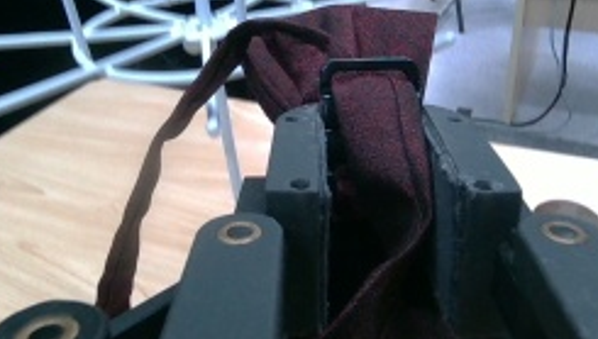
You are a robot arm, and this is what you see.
Distance of the red fabric @ (374, 198) from the lens?
1) 0.053m 2) 0.096m
2)
Relative to the camera, is the spot at (350, 71) farther off than the spot at (98, 162)?
1) No 2) Yes
1)
What's the depth of the spot at (306, 198) in this frame?
1) 0.040m 2) 0.077m
2)
Nearer to camera: the spot at (384, 228), or the spot at (6, 259)?
1) the spot at (384, 228) 2) the spot at (6, 259)
1)
how far apart the red fabric @ (374, 198) and the spot at (384, 228)
Give it in m.
0.006m
